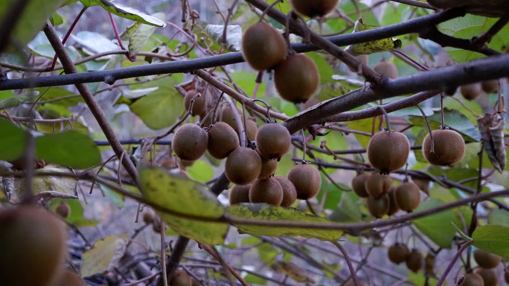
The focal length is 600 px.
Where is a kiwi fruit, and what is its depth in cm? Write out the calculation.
Pixel: (296, 78)
Endpoints: (292, 101), (302, 53)
Apparent size = √((302 − 292)² + (101 − 53)²) = 49 px
Real size ≈ 4.1 cm
Depth = focal length × real size / apparent size = 600 × 4.1 / 49 = 50.2 cm
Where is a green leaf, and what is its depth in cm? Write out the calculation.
Pixel: (280, 215)
Endpoints: (227, 211), (342, 233)
Apparent size = √((342 − 227)² + (233 − 211)²) = 117 px
Real size ≈ 10.1 cm
Depth = focal length × real size / apparent size = 600 × 10.1 / 117 = 51.8 cm
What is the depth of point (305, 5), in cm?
47.0
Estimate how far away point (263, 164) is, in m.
0.609
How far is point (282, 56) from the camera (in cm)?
49.3
